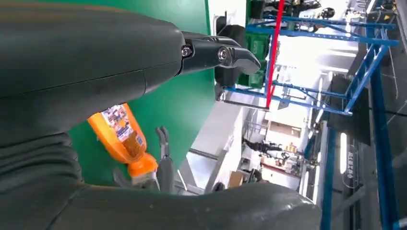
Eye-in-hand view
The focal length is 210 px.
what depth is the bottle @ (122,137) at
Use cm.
41.9
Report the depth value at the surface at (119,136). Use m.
0.412
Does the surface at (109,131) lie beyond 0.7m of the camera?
no
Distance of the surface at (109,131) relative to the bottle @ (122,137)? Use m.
0.034
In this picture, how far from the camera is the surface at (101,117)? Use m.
0.371
